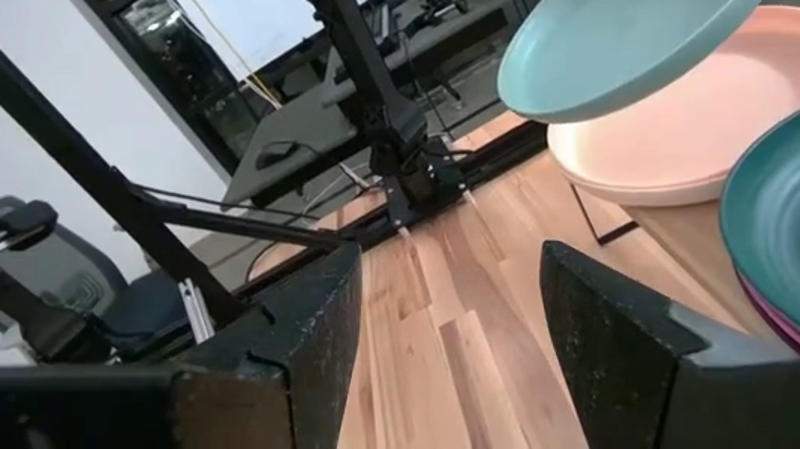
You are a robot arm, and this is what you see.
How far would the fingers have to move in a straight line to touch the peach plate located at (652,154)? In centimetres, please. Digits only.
28.2
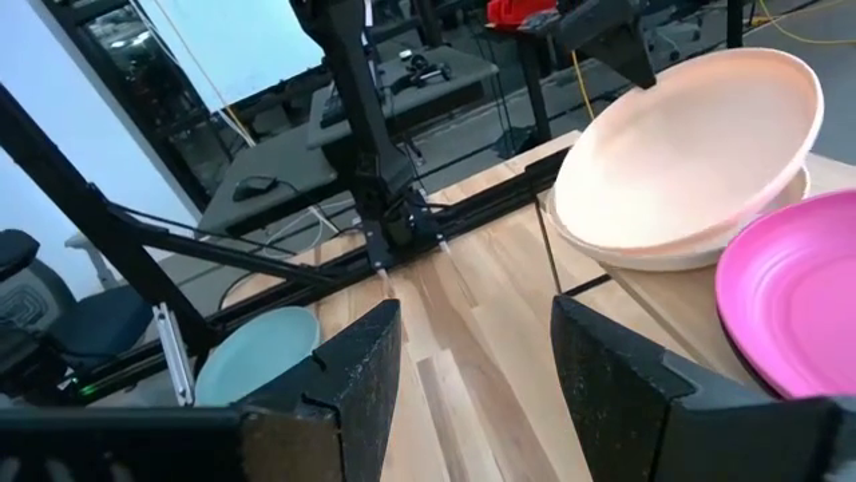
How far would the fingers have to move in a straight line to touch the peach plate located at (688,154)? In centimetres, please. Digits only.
33.2
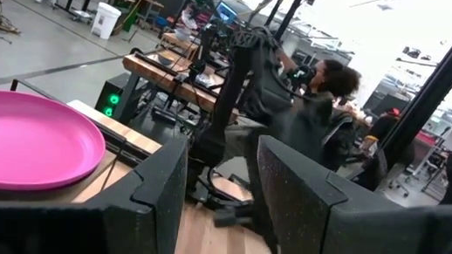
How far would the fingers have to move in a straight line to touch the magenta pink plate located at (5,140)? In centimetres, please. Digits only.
33.5
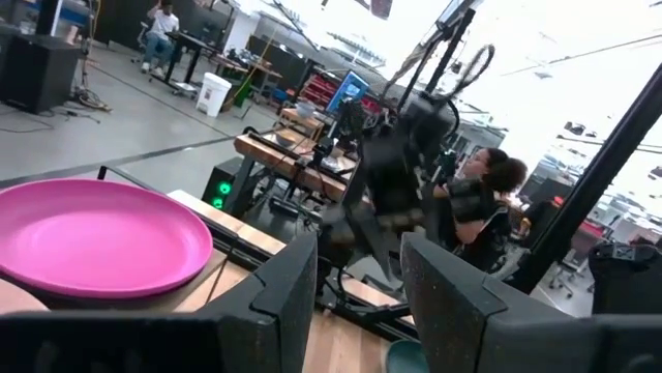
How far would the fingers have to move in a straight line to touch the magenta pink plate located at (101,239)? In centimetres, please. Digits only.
33.6
